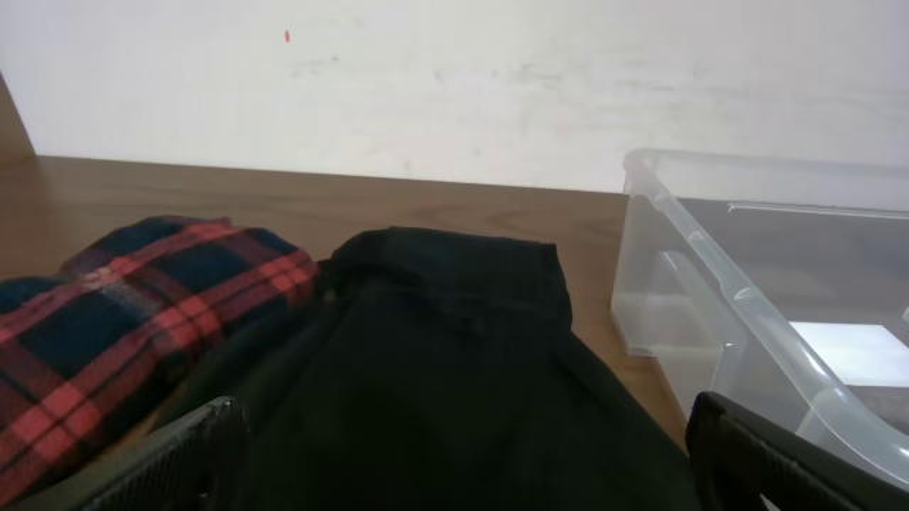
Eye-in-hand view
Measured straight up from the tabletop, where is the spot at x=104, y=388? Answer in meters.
0.033
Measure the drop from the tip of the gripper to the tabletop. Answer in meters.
0.162
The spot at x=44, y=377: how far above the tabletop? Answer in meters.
0.046
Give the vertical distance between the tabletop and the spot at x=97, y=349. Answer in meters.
0.045
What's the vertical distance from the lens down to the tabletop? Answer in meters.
0.241
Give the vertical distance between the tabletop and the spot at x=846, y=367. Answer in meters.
0.000
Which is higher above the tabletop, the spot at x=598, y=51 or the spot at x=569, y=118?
spot at x=598, y=51
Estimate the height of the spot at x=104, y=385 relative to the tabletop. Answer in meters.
0.034
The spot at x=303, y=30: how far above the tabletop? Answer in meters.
0.170
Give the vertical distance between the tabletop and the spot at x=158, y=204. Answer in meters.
0.000
